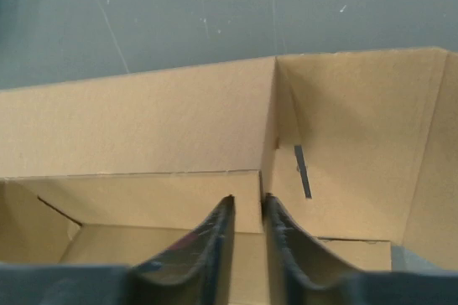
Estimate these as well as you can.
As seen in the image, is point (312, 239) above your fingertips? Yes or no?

No

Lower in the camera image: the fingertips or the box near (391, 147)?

The fingertips

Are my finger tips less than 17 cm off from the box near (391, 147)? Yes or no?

Yes

